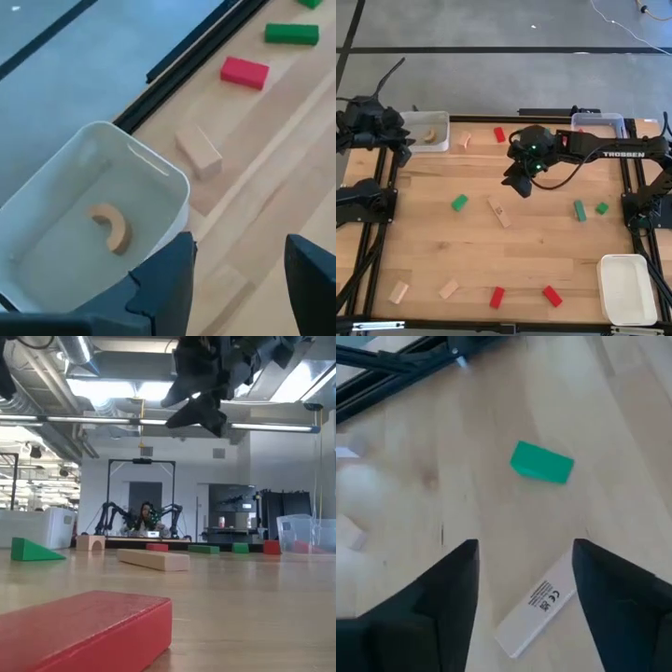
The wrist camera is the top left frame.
Estimate how far the red block @ x=244, y=71 sits to the left or right of the gripper tips. Give it in centimeters.
right 3.6 cm
What forward advance puts the fingertips level with the white bin @ x=82, y=225? Give it in centimeters.
~25.9 cm
Which direction along the image's vertical axis must the gripper shift to point at the red block @ x=244, y=71?
up
State the lateral offset of the tan block @ x=199, y=152 with respect to the gripper tips. Give it in centimeters.
left 2.3 cm
